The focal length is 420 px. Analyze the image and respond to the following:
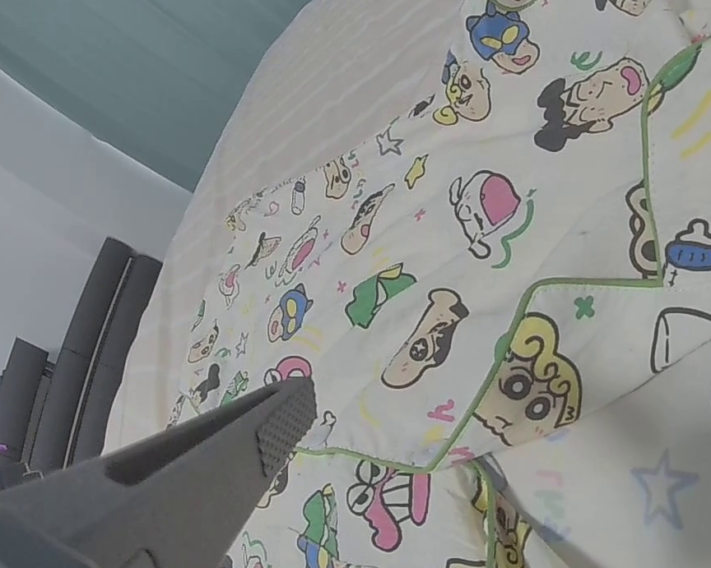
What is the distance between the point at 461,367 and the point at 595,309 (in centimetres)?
6.2

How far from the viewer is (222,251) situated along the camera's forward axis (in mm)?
582

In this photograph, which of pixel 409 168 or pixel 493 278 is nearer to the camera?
pixel 493 278

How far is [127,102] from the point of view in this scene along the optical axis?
1.998 metres

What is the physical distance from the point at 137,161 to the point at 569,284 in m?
2.719

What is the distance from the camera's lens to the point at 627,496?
0.352ft

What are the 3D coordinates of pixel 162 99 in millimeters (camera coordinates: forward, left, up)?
(1953, 975, 811)

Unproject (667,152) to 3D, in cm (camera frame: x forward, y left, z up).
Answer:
(9.4, -8.7, 3.4)

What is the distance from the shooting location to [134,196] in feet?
7.747

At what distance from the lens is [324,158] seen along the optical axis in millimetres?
416

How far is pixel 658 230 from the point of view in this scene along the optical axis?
0.105 m

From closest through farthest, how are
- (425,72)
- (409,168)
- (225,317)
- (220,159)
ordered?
(409,168) → (425,72) → (225,317) → (220,159)

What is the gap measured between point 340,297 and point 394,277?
54 mm

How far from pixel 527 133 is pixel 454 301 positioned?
0.087 m

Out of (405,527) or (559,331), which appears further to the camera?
(405,527)

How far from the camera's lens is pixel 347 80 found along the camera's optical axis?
482 mm

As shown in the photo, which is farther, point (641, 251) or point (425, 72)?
point (425, 72)

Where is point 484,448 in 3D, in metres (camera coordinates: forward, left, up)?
(0.147, -0.042, -0.059)

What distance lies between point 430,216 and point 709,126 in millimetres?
153

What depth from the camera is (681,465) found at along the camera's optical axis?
9.4cm

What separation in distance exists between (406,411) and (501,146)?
131 millimetres

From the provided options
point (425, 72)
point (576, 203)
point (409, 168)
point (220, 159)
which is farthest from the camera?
point (220, 159)

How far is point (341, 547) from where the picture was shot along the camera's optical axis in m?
0.191
